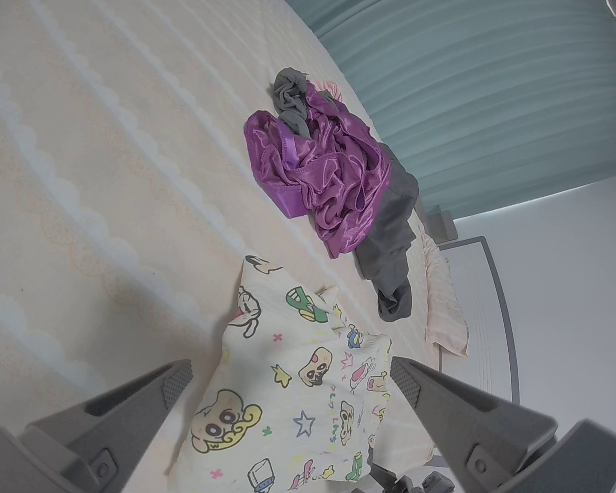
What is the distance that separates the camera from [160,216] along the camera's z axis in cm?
13.6

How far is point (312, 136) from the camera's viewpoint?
1.015ft

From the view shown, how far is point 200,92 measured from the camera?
19.1 centimetres

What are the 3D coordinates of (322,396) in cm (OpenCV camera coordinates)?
(1.6, 14.0, 17.1)

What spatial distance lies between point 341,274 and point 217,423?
0.870 feet

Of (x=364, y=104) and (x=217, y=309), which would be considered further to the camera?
(x=364, y=104)

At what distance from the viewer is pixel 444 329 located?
2.852 feet

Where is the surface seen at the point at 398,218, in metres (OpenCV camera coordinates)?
(0.156, -0.049, 0.352)

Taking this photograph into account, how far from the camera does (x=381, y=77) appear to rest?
43.79 inches

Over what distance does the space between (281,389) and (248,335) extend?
0.05 meters

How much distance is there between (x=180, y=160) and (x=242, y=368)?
17.5 centimetres

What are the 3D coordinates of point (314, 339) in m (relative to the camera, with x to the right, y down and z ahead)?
(0.006, 0.085, 0.183)

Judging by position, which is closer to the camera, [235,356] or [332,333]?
[235,356]

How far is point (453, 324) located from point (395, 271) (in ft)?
2.64

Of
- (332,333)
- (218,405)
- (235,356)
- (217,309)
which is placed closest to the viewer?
(218,405)

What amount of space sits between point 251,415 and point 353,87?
5.348ft

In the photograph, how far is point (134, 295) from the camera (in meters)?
0.11

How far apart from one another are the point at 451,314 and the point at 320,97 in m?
1.11

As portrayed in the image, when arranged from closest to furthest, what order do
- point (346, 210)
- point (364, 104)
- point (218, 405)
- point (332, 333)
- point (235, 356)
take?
point (218, 405), point (235, 356), point (332, 333), point (346, 210), point (364, 104)

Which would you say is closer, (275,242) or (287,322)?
(287,322)

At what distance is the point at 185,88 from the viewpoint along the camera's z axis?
17.7 cm

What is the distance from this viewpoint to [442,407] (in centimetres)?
5.4

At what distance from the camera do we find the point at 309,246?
0.28m
